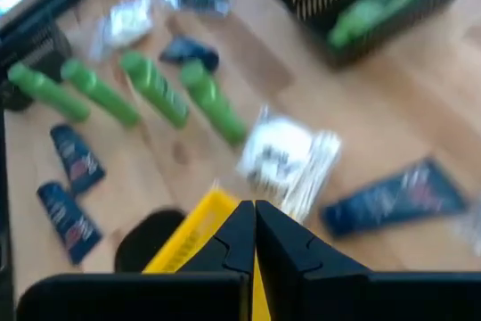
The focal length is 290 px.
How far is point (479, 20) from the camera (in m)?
0.262
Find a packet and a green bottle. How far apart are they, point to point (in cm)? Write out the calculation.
Packet: at (415, 195), depth ≈ 21.6 cm
Green bottle: at (150, 83), depth ≈ 27.6 cm
Gap in the image plane ≈ 23.9 cm
Depth gap = 27.6 − 21.6 = 6.0 cm
Distance = √(gap in the image plane² + depth gap²) = √(23.9² + 6.0²) = 24.6 cm
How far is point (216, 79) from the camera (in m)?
0.347
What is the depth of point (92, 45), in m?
0.471
